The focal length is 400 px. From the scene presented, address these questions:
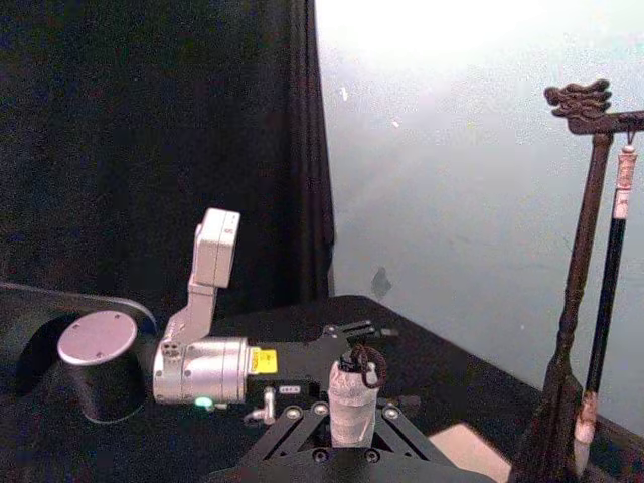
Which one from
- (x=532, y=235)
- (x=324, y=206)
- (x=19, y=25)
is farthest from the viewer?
(x=324, y=206)

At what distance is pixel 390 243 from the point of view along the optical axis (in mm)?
800

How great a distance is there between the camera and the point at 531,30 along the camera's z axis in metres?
0.485

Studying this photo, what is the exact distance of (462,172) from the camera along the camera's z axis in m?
0.613

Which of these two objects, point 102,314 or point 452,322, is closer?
point 102,314

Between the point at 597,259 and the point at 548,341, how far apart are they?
13.1 centimetres

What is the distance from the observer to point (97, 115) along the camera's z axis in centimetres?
75.3

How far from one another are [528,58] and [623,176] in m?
0.297

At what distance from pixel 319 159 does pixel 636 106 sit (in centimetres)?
65.5

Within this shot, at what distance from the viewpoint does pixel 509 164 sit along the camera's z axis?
0.539 metres

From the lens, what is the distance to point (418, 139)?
0.689m

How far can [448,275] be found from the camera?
0.668 m

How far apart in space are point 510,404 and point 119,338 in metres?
0.471

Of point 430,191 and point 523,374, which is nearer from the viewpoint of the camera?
point 523,374

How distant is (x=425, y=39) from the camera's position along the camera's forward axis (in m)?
0.644

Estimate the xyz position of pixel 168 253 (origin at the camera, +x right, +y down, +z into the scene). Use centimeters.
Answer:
(-33.0, 2.5, 86.3)

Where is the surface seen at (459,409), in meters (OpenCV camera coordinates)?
(0.177, 0.213, 0.500)

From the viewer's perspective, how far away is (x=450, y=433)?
0.450m

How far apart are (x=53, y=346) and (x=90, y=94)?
57.2 cm

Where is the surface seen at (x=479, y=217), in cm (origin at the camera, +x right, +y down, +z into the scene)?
(24.0, -3.6, 59.5)

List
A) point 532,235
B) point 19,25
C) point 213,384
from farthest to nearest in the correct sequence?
point 19,25 > point 532,235 > point 213,384

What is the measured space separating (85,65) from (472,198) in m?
0.730

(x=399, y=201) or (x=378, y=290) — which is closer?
(x=399, y=201)
